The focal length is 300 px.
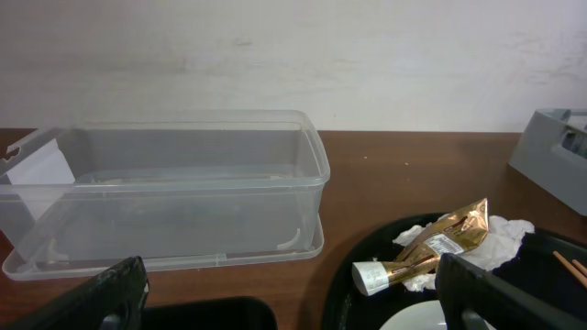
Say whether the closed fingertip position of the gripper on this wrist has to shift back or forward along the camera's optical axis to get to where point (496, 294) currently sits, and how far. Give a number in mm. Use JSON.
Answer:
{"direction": "back", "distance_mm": 27}

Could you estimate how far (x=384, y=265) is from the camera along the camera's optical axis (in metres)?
0.28

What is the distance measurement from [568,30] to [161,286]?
81.8 centimetres

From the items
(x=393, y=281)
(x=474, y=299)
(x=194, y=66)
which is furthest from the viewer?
(x=194, y=66)

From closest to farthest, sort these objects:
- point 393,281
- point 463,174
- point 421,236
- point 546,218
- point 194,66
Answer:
1. point 393,281
2. point 421,236
3. point 546,218
4. point 463,174
5. point 194,66

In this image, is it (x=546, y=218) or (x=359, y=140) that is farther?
(x=359, y=140)

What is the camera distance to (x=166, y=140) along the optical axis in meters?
0.43

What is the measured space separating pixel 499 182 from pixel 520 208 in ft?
0.23

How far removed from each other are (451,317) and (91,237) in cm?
31.8

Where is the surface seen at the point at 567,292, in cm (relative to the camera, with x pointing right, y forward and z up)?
(27.6, 29.7, -12.8)

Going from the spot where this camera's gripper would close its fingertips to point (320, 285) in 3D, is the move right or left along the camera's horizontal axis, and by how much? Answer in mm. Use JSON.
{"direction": "right", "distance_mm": 28}

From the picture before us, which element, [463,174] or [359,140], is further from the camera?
[359,140]

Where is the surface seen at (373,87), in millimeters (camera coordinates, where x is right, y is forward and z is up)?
(163, 604, 159)

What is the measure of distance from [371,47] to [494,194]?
13.15 inches

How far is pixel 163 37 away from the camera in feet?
1.73

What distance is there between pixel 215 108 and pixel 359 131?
0.31 m

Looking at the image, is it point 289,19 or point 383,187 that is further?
point 289,19

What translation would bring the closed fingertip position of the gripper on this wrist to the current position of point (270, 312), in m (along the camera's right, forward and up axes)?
(-0.017, 0.134, -0.080)

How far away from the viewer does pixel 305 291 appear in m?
0.29

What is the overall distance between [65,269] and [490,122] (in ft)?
2.59

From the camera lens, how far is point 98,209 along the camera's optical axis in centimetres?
27.0

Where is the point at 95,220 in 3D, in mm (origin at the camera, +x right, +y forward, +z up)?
(-186, 277, -51)

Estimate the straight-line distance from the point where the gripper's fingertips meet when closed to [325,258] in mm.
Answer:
243

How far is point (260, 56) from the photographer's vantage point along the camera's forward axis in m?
0.56

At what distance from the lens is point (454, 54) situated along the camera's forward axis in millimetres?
583

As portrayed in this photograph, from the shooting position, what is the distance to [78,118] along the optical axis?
0.59 metres

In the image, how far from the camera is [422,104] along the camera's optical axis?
63.0 centimetres
